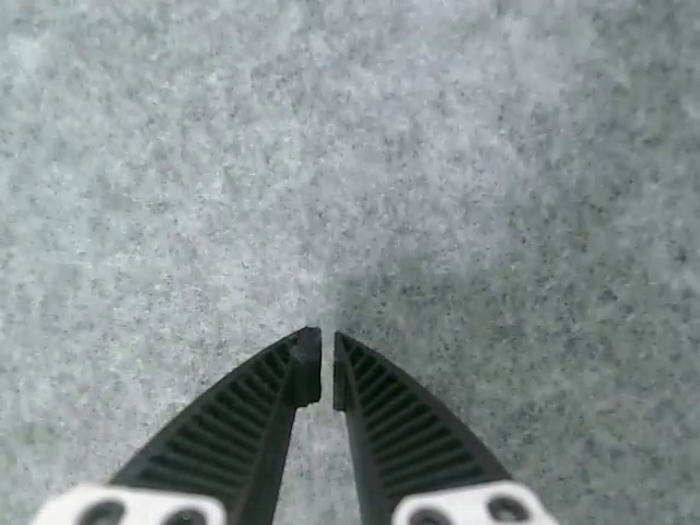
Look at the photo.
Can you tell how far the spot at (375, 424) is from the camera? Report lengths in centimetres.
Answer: Roughly 9.5 centimetres from the viewpoint.
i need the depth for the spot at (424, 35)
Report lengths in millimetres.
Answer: 139 millimetres.
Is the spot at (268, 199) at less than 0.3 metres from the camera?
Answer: Yes.
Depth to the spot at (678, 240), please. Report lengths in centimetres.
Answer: Depth: 12.6 centimetres.
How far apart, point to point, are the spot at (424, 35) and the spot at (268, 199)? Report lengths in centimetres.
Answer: Around 6.4 centimetres.
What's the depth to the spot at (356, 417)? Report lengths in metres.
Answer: It's 0.098 metres away.
